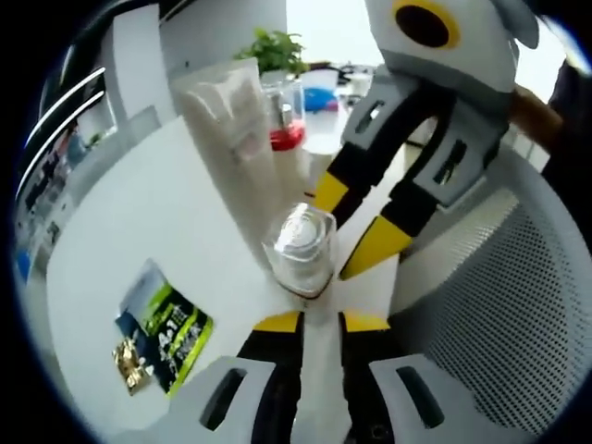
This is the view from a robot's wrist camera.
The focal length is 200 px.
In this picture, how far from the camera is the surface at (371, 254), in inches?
3.8 in
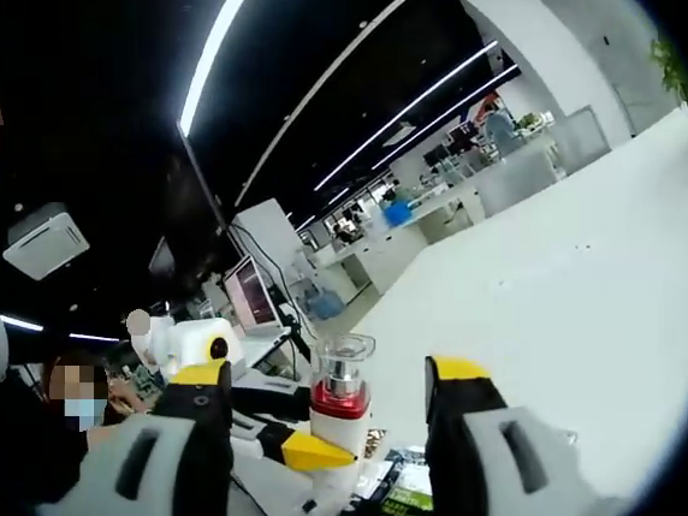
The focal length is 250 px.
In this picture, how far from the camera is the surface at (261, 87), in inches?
83.4 in
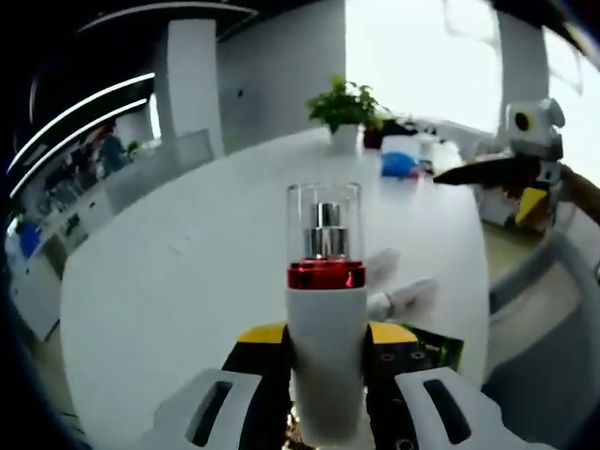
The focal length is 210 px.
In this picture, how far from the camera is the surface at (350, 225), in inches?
3.8 in
